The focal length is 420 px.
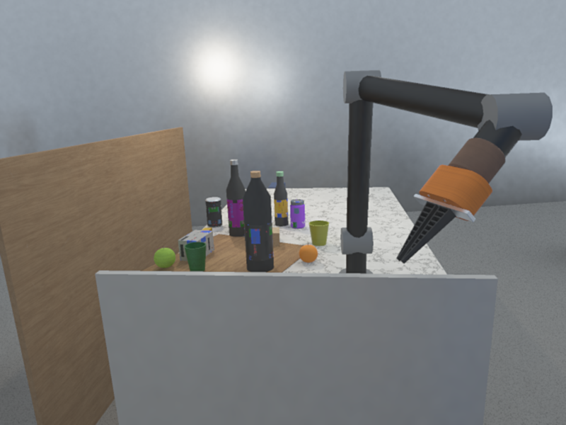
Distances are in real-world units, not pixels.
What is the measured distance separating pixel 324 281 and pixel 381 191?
5.127ft

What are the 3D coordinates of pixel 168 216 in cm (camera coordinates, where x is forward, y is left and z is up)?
(233.5, 64.0, -2.2)

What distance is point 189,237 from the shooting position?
1440mm

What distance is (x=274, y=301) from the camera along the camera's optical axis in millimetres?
971

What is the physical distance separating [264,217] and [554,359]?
5.180ft

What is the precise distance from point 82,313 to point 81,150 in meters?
0.593

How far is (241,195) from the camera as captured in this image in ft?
5.367

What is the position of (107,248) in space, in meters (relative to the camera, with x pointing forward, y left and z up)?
(1.706, 0.712, -0.148)

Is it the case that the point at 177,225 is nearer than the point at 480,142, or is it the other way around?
the point at 480,142

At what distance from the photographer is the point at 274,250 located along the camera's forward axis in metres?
1.503

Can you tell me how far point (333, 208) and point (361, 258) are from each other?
91.9 cm

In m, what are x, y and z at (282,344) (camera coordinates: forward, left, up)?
(0.998, 0.001, -0.314)

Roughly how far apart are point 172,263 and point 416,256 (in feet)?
2.650

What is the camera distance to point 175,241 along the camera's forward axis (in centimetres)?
245.0

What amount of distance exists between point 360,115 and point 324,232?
59.7 cm

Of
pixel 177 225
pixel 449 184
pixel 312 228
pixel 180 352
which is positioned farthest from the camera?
pixel 177 225

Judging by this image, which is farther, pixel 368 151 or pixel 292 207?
pixel 292 207

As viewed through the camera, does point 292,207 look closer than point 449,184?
No

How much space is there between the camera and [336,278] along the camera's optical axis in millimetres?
940

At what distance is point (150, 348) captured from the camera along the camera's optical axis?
1.041 metres

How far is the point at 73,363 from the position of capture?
58.01 inches

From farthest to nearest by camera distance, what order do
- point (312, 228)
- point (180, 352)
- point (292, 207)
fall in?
point (292, 207) → point (312, 228) → point (180, 352)

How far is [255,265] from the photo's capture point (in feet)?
4.274
